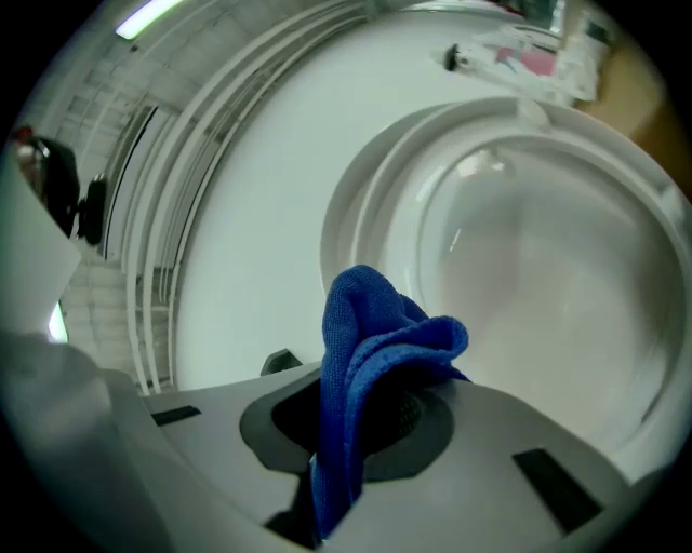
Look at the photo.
Input: From where this photo was taken, how far away is the surface at (x=264, y=304)? Answer in millimetres.
Output: 701
Input: Which is nearer to the camera, would you say: the surface at (x=451, y=241) or the surface at (x=346, y=278)?
Output: surface at (x=346, y=278)
Input: Looking at this photo, what's the depth of the surface at (x=214, y=334)? Answer in millimetres.
Output: 914
Input: What's the camera depth reading for the surface at (x=252, y=347)? Answer in millimetres.
Output: 727
Input: How far from the camera would you say the surface at (x=316, y=162) is? Answer in millimetres.
Output: 650
Input: So how far away from us is the surface at (x=260, y=299) in this picture? Answer in millimetres.
Output: 715
Input: Length of the straight line joining the surface at (x=316, y=162) and the surface at (x=451, y=241)? Answer in millimetres.
Output: 742
